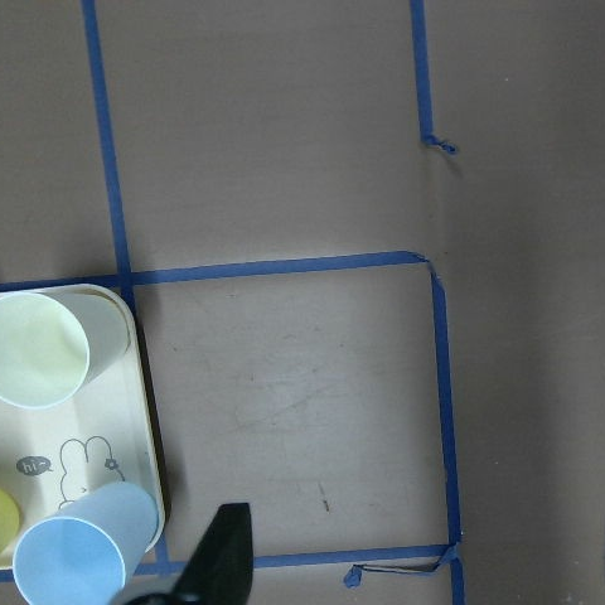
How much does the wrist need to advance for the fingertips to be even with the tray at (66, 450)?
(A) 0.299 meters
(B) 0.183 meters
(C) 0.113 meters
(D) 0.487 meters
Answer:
(A) 0.299 meters
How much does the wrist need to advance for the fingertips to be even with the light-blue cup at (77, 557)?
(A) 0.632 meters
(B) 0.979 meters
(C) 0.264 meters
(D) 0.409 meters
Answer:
(C) 0.264 meters
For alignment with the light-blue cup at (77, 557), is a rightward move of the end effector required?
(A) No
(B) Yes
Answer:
(A) No
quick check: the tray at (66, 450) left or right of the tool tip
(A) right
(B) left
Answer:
(B) left
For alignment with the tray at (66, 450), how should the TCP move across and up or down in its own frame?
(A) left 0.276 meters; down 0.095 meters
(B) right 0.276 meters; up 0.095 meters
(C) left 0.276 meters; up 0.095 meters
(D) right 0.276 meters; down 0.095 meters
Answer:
(A) left 0.276 meters; down 0.095 meters
